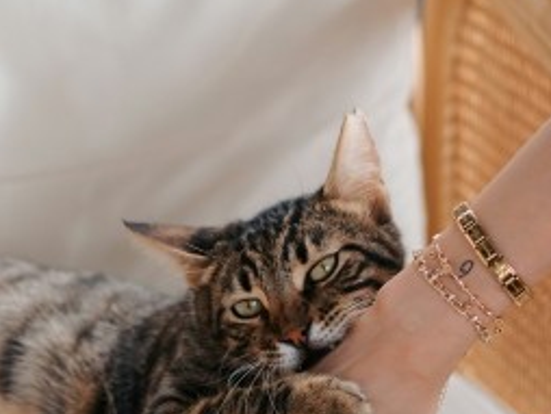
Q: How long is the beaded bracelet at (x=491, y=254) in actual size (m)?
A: 0.06 meters
